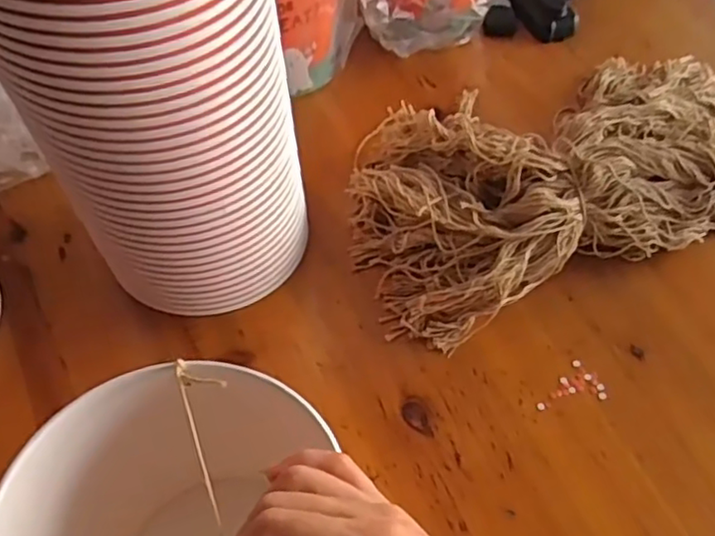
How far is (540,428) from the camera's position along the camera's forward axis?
1.441 feet

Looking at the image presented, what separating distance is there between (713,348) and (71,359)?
0.489 meters

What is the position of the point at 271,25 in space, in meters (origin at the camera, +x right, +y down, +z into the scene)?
(-0.052, -0.147, 0.426)

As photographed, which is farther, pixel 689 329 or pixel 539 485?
pixel 689 329

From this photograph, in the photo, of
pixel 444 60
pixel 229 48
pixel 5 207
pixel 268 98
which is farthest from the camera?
pixel 444 60

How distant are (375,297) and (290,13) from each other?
26.0cm

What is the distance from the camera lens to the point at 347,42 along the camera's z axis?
0.668m

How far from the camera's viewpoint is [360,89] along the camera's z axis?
667 mm

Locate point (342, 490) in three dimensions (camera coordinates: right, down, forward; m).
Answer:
(-0.006, 0.093, 0.252)

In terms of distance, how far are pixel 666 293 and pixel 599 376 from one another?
0.327ft

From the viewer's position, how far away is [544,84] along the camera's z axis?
0.659 metres

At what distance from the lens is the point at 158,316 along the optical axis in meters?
0.511

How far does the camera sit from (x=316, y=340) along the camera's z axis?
49.3 centimetres

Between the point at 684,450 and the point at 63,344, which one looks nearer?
the point at 684,450

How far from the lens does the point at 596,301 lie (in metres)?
0.506

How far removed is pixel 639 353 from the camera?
470 millimetres

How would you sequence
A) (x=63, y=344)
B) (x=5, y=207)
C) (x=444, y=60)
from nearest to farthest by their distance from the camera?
(x=63, y=344) < (x=5, y=207) < (x=444, y=60)

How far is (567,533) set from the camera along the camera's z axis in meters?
0.394

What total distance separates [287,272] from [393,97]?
236 mm

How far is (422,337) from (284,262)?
0.130 meters

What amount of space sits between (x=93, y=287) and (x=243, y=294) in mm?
127

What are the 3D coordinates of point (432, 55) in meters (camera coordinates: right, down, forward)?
(0.082, -0.221, 0.710)

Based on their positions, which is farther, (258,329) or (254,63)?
(258,329)
